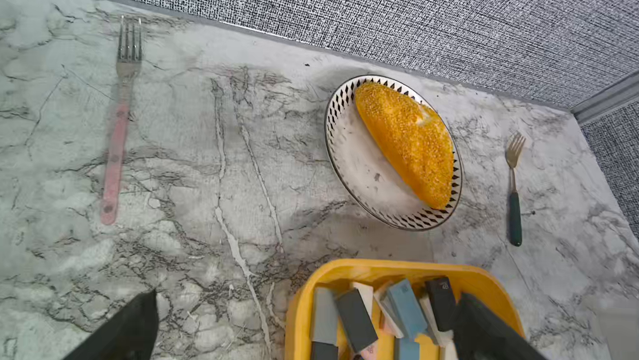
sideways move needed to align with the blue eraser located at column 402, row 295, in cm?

right: 9.9 centimetres

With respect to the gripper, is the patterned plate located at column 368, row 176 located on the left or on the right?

right

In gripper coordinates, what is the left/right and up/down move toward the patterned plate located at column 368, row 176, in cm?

right: 8.8 centimetres, down: 12.6 centimetres

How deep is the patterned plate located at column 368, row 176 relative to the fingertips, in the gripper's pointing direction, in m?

0.254 metres

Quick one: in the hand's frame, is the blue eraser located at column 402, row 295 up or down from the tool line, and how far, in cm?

down: 17.0 centimetres

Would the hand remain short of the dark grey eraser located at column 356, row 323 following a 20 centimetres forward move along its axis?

no

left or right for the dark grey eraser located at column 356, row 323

right

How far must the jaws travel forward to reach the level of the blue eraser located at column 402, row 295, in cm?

13.2 centimetres

